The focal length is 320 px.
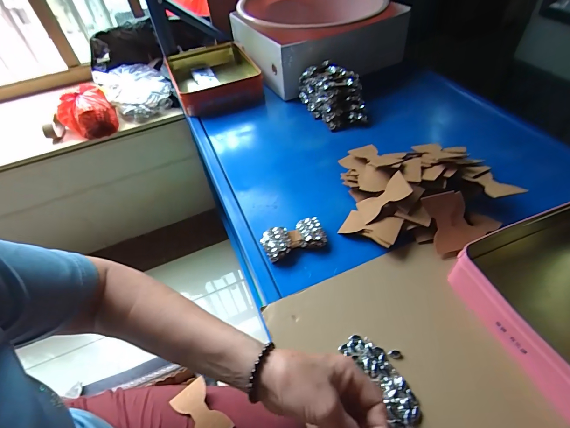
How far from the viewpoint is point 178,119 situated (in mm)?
1105

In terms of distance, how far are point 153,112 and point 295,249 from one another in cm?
88.1

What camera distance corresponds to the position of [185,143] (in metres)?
1.184

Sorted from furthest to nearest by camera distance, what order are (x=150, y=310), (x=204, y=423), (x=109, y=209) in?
1. (x=109, y=209)
2. (x=204, y=423)
3. (x=150, y=310)

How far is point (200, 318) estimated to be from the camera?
0.291 m

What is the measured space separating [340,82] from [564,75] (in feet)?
2.674

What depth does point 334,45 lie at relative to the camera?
0.743 m

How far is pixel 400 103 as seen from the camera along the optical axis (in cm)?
68.9

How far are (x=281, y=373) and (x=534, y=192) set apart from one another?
1.740ft

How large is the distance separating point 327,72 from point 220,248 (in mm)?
802

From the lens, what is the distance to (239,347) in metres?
0.275

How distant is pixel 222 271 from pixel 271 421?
846mm

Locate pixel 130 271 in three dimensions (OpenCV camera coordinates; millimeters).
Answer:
(-159, 60, 326)

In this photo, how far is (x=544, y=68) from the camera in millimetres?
1017

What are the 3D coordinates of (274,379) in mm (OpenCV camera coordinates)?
(-9, 134, 253)

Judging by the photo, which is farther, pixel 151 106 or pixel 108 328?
pixel 151 106

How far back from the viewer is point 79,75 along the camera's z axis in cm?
130.8

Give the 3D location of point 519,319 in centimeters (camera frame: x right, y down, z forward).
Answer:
(24.5, 11.1, 32.7)

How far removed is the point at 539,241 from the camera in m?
0.477

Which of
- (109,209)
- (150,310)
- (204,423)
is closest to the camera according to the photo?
(150,310)

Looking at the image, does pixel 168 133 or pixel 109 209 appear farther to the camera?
pixel 109 209

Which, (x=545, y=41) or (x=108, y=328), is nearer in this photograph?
(x=108, y=328)

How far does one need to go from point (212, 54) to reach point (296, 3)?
0.992 feet
